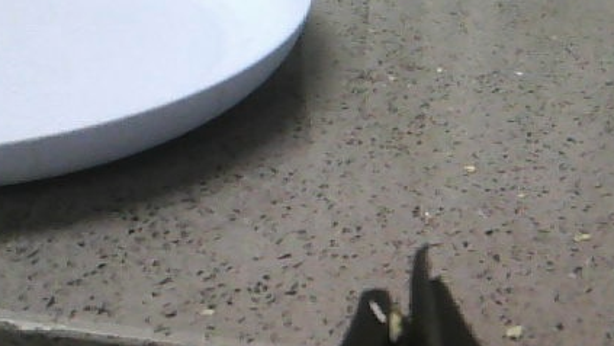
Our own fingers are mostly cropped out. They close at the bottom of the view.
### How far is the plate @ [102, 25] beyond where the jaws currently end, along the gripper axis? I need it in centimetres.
~20.7 cm

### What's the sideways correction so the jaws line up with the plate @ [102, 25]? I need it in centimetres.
12.9 cm left

